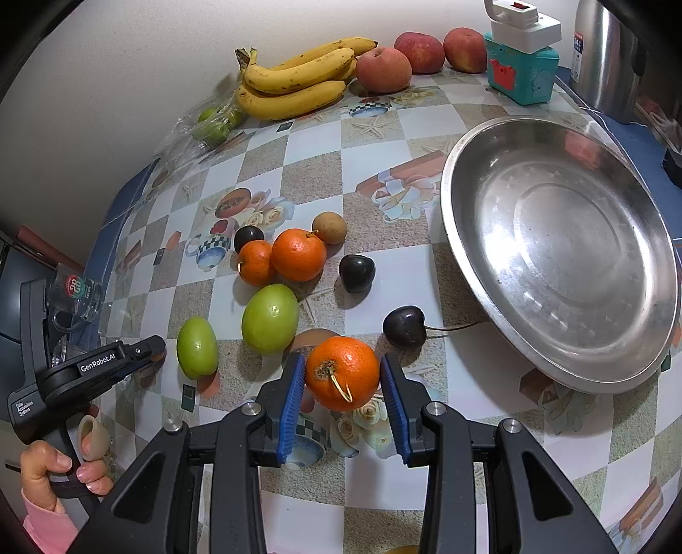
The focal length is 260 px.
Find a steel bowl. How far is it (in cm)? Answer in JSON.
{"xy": [559, 241], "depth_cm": 14.6}
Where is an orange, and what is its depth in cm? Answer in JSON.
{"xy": [342, 362], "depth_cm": 10.7}
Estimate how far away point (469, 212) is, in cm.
16.7
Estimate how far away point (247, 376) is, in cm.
18.9
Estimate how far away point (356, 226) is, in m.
0.205
